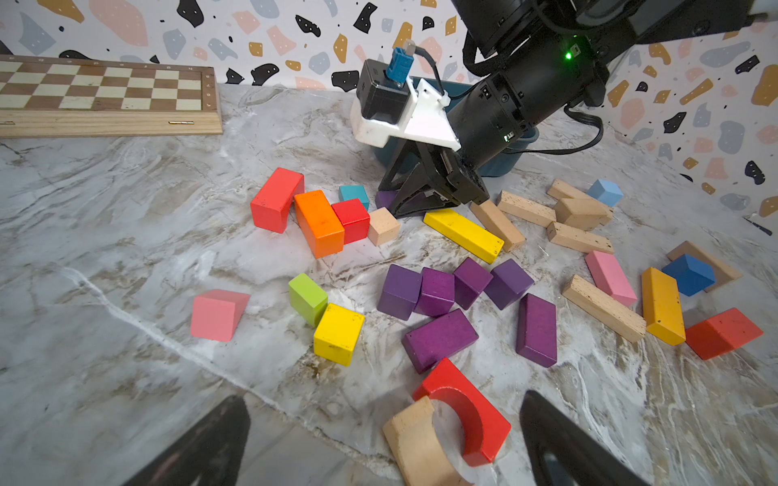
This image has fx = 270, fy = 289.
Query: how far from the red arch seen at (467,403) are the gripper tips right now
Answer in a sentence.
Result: The red arch seen at (467,403) sits 11.6 cm from the gripper's fingertips.
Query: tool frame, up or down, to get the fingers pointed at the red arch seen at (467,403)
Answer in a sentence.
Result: In the end effector's frame, pointing straight at the red arch seen at (467,403) requires the gripper to move down.
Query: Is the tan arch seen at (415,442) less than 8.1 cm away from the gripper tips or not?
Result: no
